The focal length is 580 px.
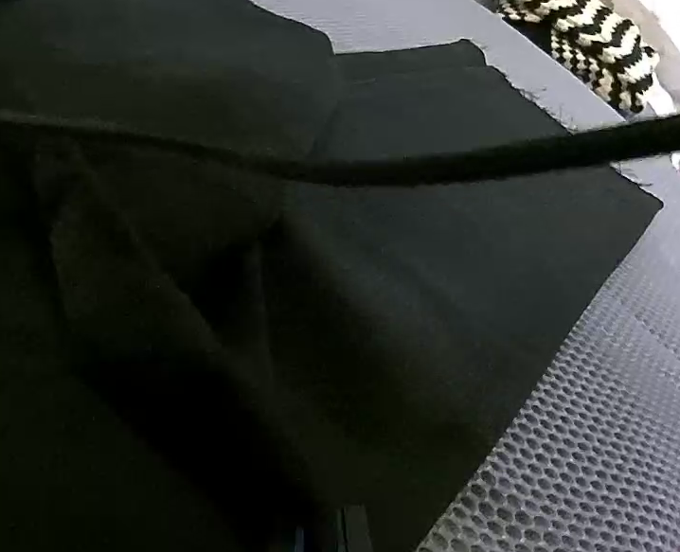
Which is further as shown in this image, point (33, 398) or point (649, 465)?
point (649, 465)

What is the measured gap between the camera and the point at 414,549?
0.457 feet

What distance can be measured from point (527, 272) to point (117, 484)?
0.600 ft

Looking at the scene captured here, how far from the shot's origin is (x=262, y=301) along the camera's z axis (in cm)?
16.7

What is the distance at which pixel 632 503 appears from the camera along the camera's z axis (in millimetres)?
184

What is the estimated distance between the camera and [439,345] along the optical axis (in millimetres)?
186

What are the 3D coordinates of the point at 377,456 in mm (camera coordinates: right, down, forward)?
(10, 48, 150)

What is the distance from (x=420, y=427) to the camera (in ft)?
0.530

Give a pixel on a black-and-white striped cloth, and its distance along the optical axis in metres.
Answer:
[588, 31], 0.720 metres

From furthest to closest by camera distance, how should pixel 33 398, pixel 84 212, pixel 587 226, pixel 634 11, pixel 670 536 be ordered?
pixel 634 11 > pixel 587 226 > pixel 670 536 > pixel 84 212 > pixel 33 398

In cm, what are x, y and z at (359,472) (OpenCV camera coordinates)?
(0.5, 5.1, 14.4)

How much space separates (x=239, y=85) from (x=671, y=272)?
27.8cm

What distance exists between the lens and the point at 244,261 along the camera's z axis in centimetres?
17.4

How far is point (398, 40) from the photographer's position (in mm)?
383

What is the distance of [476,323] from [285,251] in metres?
0.072

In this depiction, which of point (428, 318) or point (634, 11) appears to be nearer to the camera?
point (428, 318)

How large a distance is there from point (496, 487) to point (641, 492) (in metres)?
0.074

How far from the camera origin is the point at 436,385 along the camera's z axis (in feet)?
0.566
